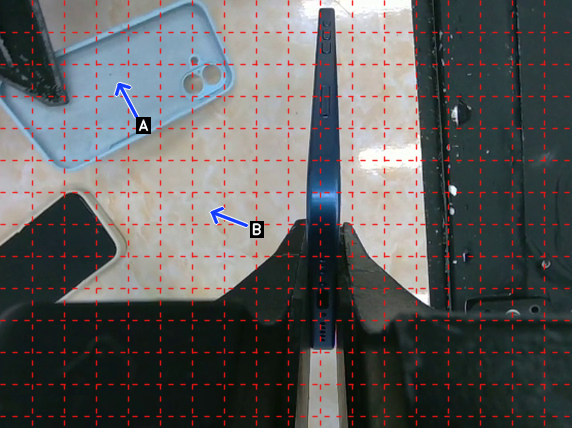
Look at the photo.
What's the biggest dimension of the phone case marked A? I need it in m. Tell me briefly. 0.16 meters.
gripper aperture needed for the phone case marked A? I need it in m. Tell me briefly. Close to 0.08 meters.
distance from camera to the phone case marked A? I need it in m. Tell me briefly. Estimated at 0.31 meters.
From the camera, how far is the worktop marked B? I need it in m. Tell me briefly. Roughly 0.36 meters from the viewpoint.
